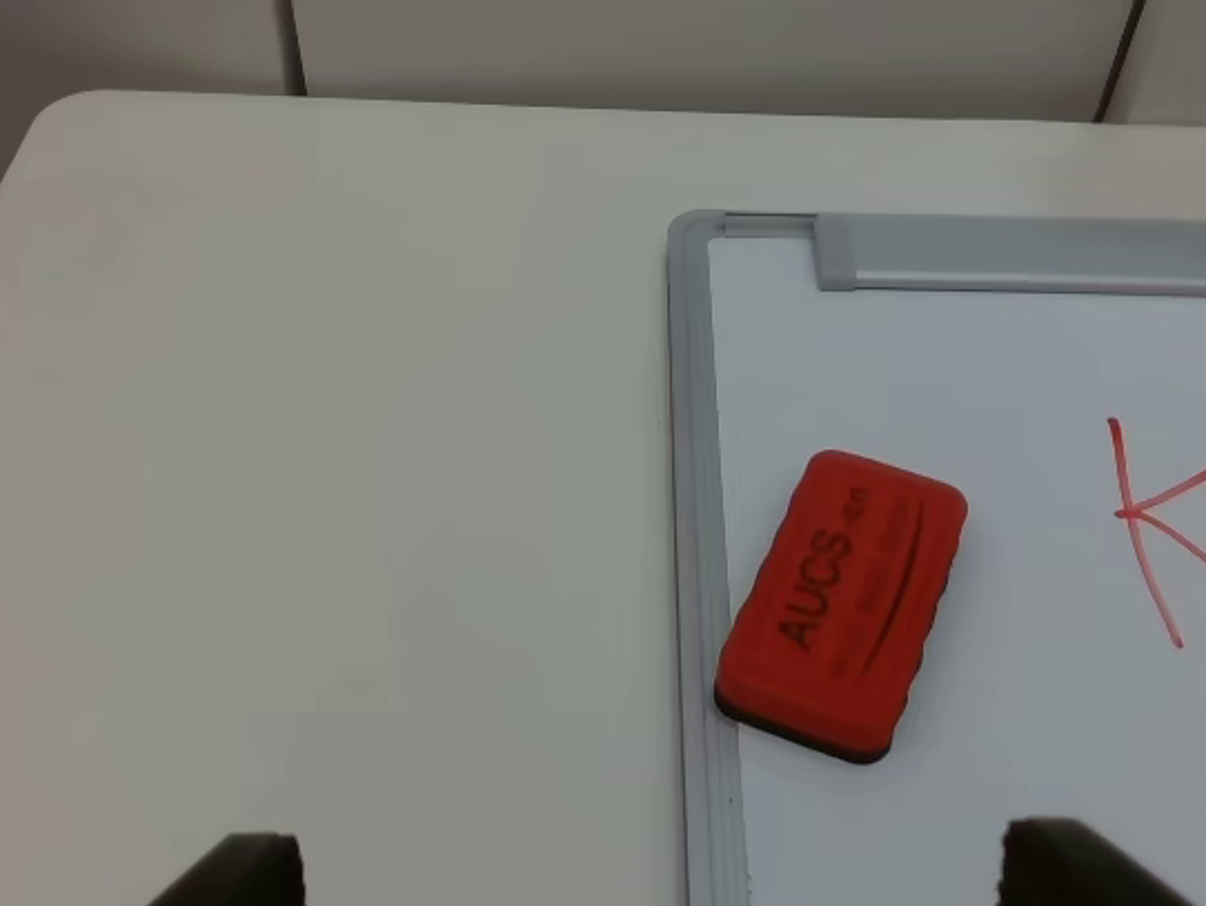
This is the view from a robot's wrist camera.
**Confirm or deny: the eraser is wider than 0.1 m.
A) Yes
B) No**
B

